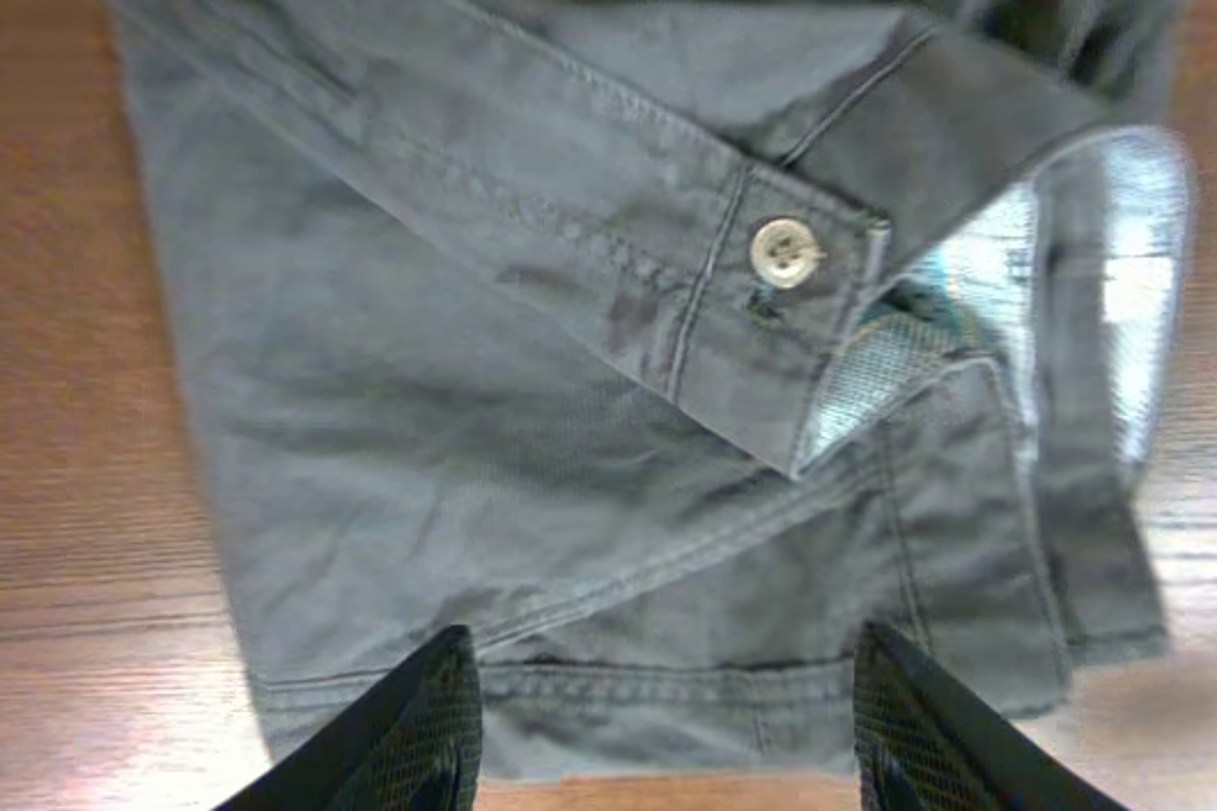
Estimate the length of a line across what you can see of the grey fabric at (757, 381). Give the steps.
Actual size: about 26.0 cm
Edges: (182, 381), (1117, 381)
Size in pixels = 1117 - 182 = 935 px
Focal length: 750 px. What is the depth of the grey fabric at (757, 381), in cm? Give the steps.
Distance = focal length * actual size / size in pixels = 750 * 26.0 / 935 = 20.9 cm
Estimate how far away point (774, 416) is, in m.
0.181
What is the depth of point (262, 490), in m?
0.210
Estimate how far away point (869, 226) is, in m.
0.161
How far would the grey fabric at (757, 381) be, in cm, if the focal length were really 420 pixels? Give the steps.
Distance = focal length * actual size / size in pixels = 420 * 26.0 / 935 = 11.7 cm
